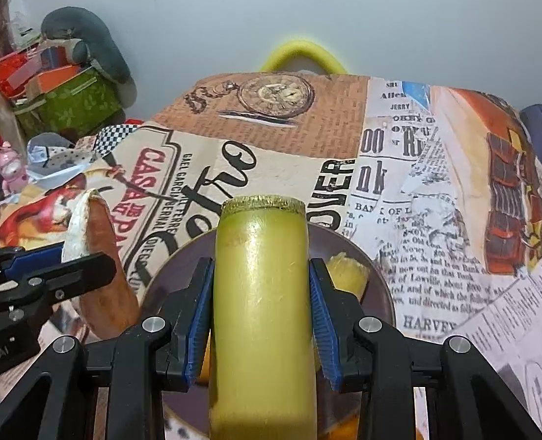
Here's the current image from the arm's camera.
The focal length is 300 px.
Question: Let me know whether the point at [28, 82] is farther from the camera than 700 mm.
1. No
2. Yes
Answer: 2

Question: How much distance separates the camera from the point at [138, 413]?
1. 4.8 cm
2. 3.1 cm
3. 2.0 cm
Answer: 1

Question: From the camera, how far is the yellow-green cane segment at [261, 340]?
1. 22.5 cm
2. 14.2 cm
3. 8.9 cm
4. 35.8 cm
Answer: 3

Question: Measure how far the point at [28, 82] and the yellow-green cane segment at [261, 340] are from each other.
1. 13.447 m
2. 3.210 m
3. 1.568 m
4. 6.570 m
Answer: 3

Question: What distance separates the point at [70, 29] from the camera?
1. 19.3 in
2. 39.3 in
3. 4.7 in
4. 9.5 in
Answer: 2

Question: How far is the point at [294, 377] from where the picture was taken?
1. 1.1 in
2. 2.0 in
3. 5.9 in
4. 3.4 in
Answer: 4

